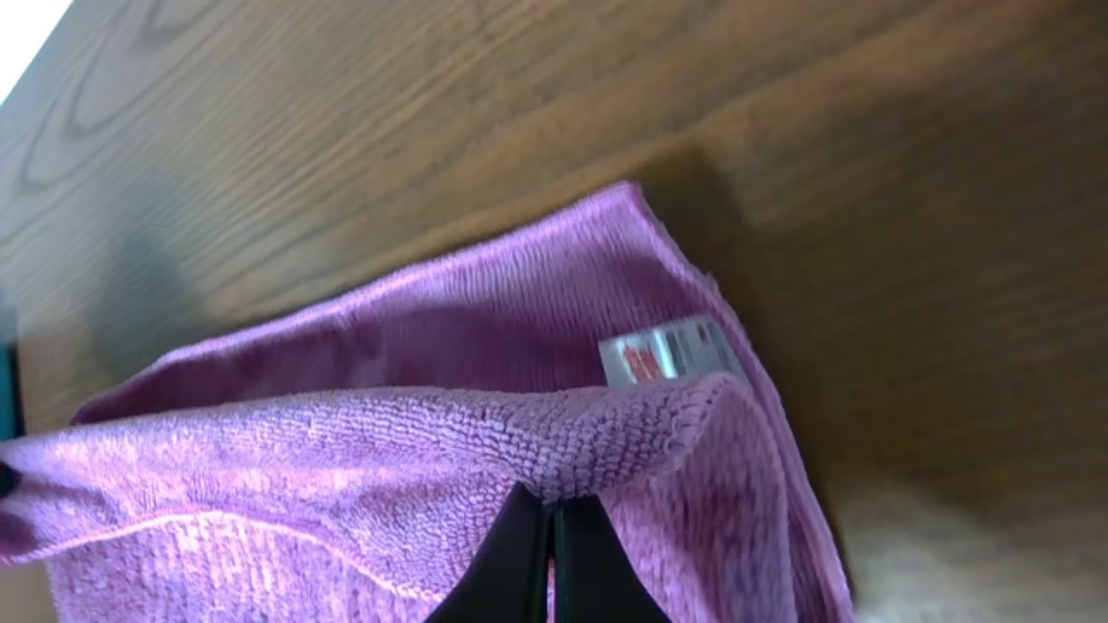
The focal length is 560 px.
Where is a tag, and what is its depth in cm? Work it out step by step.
Pixel: (679, 348)
Endpoints: (601, 354), (729, 347)
Span in the image = √((729 - 601)² + (354 - 347)²) = 128 px
Physical span ≈ 3.2 cm
Distance = focal length × physical span / span in the image = 560 × 3.2 / 128 = 14.0 cm
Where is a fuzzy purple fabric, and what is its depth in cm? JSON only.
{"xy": [270, 487], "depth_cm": 18.4}
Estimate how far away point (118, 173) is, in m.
0.330
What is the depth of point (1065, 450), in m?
0.103
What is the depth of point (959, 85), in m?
0.117
